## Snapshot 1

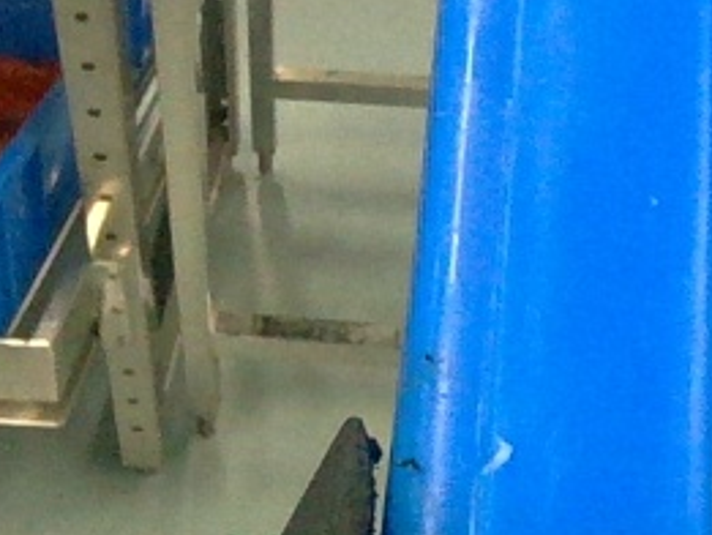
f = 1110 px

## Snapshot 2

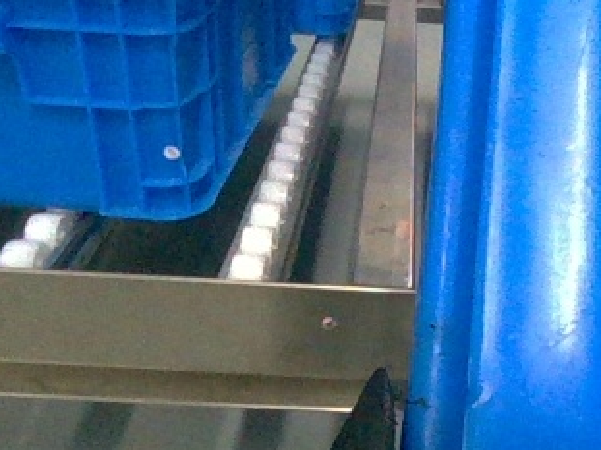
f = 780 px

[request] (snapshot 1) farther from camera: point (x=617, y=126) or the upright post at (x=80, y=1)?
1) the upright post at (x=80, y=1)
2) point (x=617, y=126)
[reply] 1
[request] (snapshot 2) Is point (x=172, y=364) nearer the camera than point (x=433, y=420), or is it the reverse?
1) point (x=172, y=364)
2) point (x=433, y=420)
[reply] 2
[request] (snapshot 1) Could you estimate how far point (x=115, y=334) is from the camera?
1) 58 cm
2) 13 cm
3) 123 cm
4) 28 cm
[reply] 3
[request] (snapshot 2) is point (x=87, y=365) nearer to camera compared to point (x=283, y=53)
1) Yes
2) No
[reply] 1
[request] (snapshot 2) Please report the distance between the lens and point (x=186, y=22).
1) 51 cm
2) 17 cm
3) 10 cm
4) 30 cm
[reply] 1
